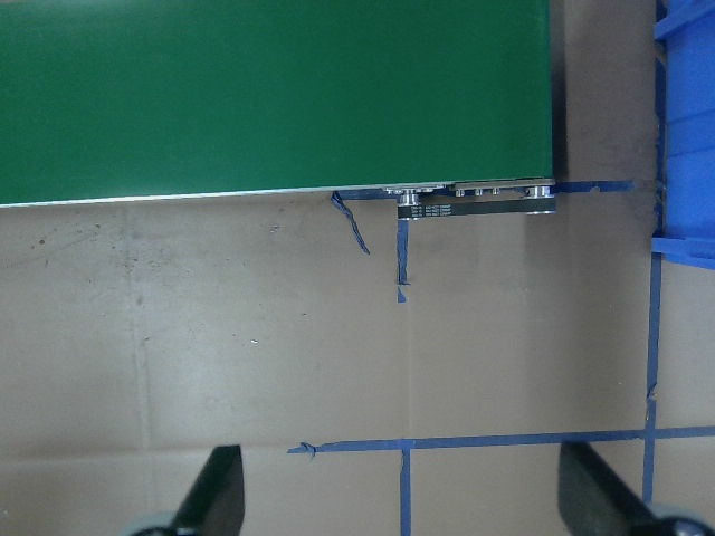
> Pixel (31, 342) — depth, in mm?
482 mm.
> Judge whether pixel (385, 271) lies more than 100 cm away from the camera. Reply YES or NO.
NO.
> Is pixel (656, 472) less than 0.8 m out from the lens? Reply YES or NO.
YES.
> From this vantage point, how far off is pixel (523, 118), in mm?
402 mm.
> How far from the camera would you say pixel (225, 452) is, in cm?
13.9 cm.
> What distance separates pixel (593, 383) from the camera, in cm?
49.6 cm.
